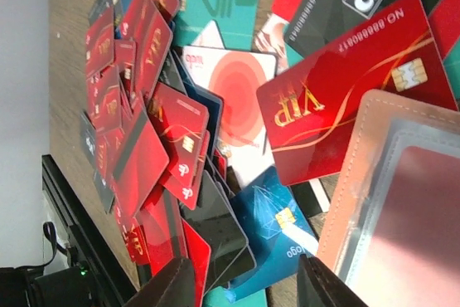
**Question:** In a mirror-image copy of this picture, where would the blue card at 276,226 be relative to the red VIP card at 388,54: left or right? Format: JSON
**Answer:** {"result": "right"}

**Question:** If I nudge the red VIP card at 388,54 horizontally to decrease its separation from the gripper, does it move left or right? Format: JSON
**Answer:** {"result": "left"}

